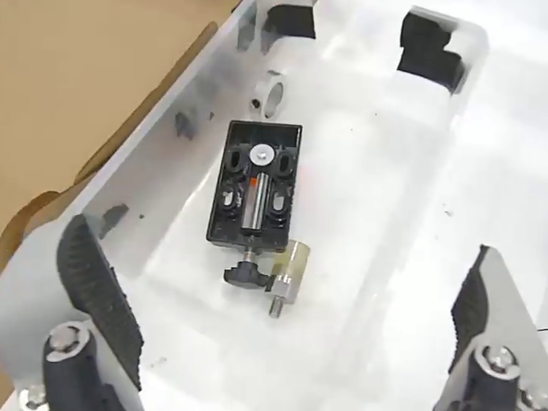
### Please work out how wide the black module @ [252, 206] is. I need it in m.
about 0.061 m

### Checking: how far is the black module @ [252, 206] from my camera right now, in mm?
about 292 mm

